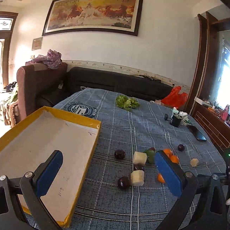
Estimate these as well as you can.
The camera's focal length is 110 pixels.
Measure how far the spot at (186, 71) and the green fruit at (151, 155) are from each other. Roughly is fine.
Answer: Roughly 2.0 meters in a straight line.
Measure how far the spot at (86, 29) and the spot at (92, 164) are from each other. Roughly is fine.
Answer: Roughly 2.0 meters in a straight line.
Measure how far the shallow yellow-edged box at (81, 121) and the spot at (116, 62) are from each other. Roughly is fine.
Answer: Roughly 1.6 meters in a straight line.
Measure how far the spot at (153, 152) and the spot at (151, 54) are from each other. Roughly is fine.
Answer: Roughly 1.8 meters in a straight line.
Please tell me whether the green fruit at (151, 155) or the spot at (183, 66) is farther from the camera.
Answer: the spot at (183, 66)
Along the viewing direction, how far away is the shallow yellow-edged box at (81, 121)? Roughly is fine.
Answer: I'd say 0.4 meters.
